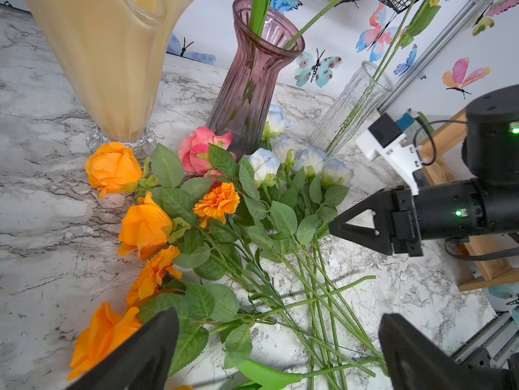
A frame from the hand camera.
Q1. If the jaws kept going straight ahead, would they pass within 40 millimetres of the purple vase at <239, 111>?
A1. No.

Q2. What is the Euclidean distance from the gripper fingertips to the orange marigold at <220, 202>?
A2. 206 millimetres.

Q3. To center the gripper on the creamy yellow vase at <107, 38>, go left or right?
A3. Left.

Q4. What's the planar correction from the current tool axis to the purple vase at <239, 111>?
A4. 59 millimetres to the left, then 48 millimetres up.

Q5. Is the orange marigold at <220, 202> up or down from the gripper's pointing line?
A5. Down.

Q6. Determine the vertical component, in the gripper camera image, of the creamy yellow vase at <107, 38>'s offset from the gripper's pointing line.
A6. 117 millimetres up.

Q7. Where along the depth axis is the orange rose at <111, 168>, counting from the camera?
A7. 273 millimetres.

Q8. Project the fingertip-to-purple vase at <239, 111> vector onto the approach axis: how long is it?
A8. 293 millimetres.

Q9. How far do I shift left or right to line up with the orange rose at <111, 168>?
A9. 208 millimetres to the left.

